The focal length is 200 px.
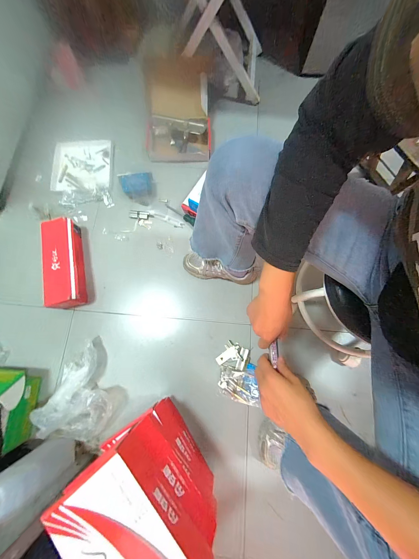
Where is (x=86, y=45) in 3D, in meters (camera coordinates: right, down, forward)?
(-0.431, -0.819, 0.692)

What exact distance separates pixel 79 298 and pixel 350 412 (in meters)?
0.895

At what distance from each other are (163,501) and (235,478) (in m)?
0.301

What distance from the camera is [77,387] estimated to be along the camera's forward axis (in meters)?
0.560

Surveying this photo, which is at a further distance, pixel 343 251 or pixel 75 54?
pixel 75 54

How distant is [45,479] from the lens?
46.3 centimetres

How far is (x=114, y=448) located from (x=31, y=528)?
0.841 feet

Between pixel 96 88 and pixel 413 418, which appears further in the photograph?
pixel 96 88

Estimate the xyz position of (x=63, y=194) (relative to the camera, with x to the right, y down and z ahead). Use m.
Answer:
(-0.564, -0.326, 0.762)

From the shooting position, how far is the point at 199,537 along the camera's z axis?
0.338 m

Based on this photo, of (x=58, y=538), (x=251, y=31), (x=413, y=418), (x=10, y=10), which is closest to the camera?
(x=413, y=418)

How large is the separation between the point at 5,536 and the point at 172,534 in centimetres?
31.6

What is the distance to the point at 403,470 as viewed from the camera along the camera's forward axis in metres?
0.244

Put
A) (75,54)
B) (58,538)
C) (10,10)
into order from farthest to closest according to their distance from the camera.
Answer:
(75,54) > (10,10) > (58,538)

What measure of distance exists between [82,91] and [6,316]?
3.052 feet

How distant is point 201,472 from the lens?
49.2 cm

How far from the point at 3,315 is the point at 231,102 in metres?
1.158

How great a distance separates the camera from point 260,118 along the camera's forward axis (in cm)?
86.5

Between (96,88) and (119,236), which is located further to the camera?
(96,88)

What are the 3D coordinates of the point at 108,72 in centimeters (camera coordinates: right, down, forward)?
(-40.8, -83.3, 79.8)

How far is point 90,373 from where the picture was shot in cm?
58.3

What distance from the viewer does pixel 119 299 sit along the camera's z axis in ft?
2.257

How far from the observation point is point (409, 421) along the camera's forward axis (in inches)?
10.73
